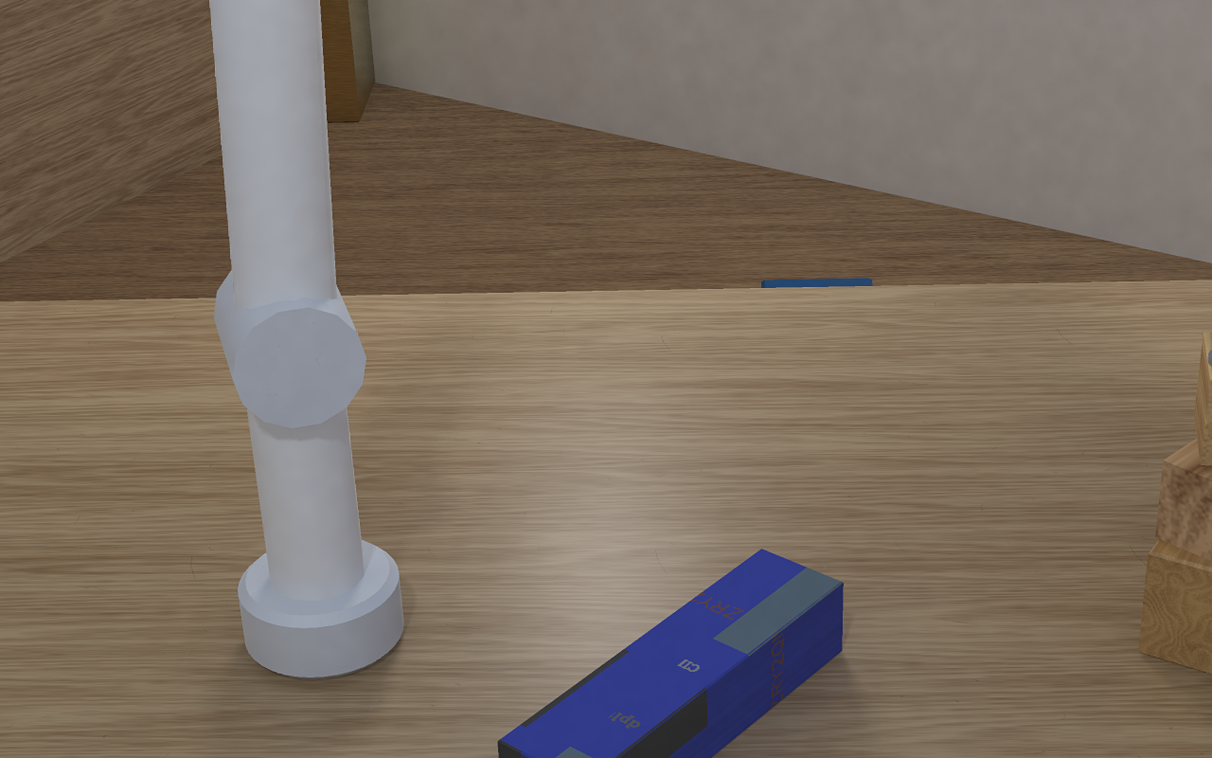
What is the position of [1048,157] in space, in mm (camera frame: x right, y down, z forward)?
(742, -370, 3509)

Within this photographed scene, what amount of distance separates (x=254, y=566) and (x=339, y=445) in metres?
0.091

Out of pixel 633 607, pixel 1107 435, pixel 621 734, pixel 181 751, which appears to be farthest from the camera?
pixel 1107 435

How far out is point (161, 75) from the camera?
12.517 feet

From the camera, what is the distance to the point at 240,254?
34.21 inches

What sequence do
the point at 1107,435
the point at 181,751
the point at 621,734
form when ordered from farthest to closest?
the point at 1107,435
the point at 181,751
the point at 621,734

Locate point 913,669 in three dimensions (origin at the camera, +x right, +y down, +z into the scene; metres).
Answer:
(0.138, 0.130, 0.939)

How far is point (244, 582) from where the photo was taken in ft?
3.145

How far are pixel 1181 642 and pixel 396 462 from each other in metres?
0.419

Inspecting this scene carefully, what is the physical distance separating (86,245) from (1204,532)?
118.00 inches

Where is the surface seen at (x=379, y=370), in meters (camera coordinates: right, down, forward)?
(-0.131, -0.005, 1.209)

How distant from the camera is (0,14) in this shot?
11.395 ft

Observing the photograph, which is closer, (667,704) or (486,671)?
(667,704)

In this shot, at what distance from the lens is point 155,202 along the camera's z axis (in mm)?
3809

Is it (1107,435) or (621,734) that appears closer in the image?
(621,734)

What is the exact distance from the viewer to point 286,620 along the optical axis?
933 millimetres

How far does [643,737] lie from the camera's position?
0.842 metres

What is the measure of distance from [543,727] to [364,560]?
15.9cm

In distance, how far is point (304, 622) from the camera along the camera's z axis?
93.2cm

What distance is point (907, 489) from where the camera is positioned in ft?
3.521

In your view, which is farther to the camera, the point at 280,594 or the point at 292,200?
the point at 280,594

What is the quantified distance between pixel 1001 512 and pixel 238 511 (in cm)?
38.9

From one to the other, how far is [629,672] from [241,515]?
282 mm
